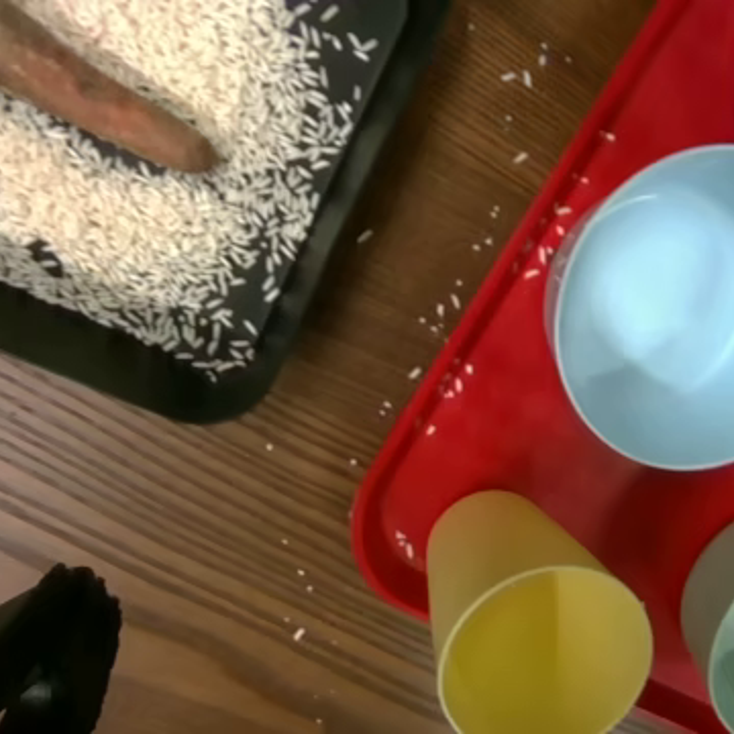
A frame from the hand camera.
Q1. To set a sponge in the opposite half of the image from the part of the red tray seen at [494, 435], should the robot put it in the right or left half?
A1. Left

Q2. Which direction, left or right, would you tug the red tray seen at [494, 435] to get it nearer the middle of the image?
A2. Left

